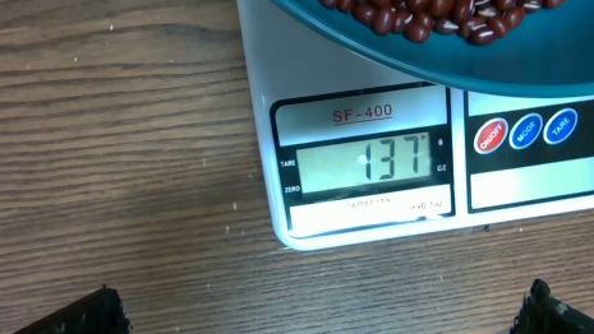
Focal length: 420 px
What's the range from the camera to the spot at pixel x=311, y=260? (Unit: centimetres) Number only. 18.5
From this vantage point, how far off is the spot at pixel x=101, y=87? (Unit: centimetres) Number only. 17.5
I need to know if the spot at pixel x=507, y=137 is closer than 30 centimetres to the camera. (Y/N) Y
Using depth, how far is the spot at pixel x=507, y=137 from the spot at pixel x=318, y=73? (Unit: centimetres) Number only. 7.9
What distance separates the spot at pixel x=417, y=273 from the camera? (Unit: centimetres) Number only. 18.5
